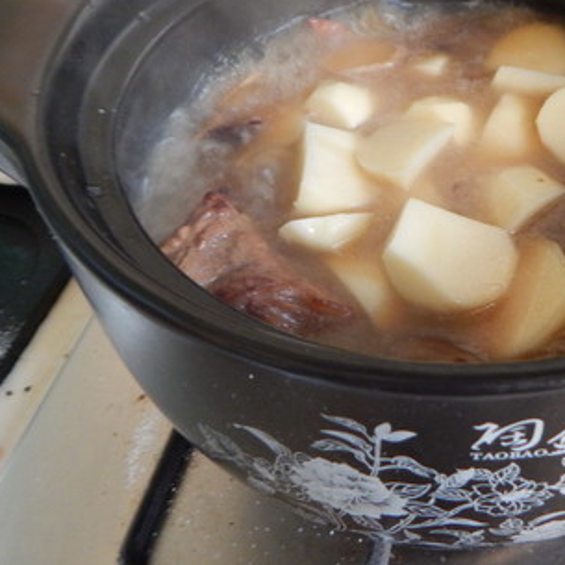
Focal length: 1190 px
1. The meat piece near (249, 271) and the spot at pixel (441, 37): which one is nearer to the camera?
the meat piece near (249, 271)
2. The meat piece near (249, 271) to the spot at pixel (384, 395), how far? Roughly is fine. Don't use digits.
eleven centimetres
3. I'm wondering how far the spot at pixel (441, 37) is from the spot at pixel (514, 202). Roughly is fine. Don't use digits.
eleven centimetres
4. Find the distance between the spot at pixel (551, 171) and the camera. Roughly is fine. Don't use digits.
forty-three centimetres
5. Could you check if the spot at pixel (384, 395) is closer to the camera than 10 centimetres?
no
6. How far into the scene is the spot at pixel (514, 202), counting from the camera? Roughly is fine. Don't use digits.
forty-one centimetres
